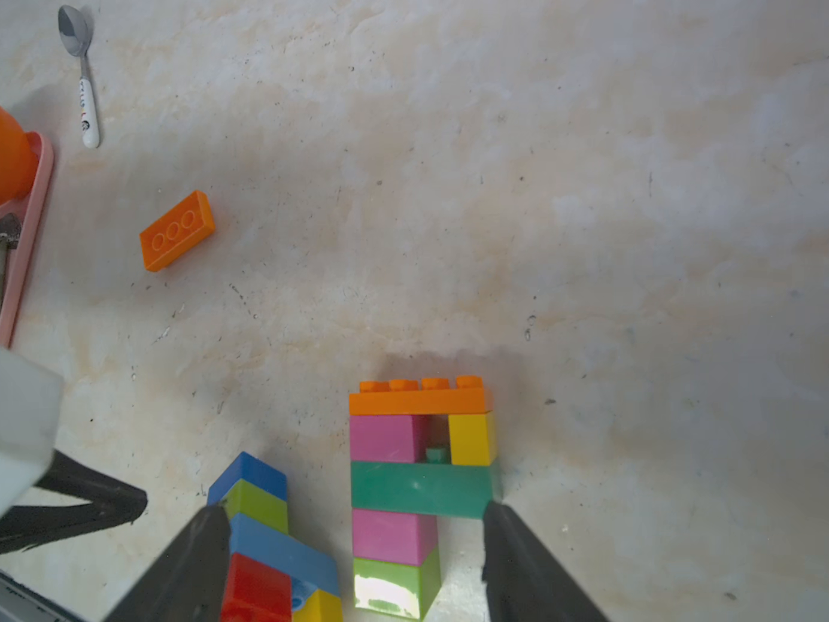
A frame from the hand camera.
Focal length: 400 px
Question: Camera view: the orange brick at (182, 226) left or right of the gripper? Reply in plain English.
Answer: Should be left.

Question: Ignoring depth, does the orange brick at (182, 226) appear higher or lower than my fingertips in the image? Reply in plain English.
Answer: In the image, the orange brick at (182, 226) appears higher than the fingertips.

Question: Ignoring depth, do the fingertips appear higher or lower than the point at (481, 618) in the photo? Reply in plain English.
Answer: In the photo, the fingertips appear higher than the point at (481, 618).

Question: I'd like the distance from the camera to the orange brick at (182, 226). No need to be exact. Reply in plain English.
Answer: Approximately 12 inches.

